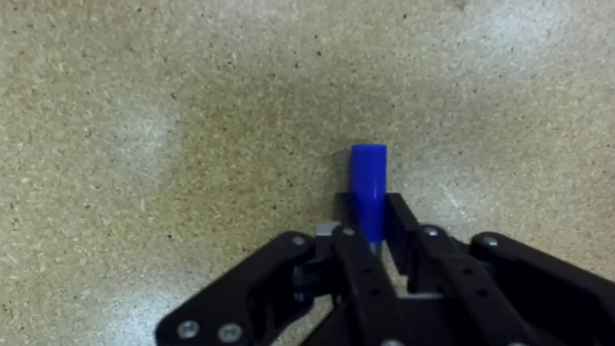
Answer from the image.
Input: closer to camera: the spot at pixel (309, 96) or the spot at pixel (347, 221)?
Output: the spot at pixel (347, 221)
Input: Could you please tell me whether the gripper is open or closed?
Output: The gripper's fingers are mostly closed, with a blue object between them.
Input: Let me know the depth of the spot at pixel (153, 250). Round it. Say it as you would aloud.
Output: eighteen centimetres
Input: How far does the spot at pixel (208, 99) sit from the blue marker @ (368, 168)? Round it. Say it as you would aloud.
Output: nine centimetres
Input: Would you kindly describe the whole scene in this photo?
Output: A black gripper with visible screws reaches in from the bottom of the view, with a smooth blue cylindrical object between its fingers. Beneath it is a tan, speckled surface with a few soft patches of reflected light. The rest of the surface is clear.
Input: What distance separates the spot at pixel (347, 221) from the spot at pixel (188, 197)? Round it. Say it as you would aloud.
Output: eight centimetres
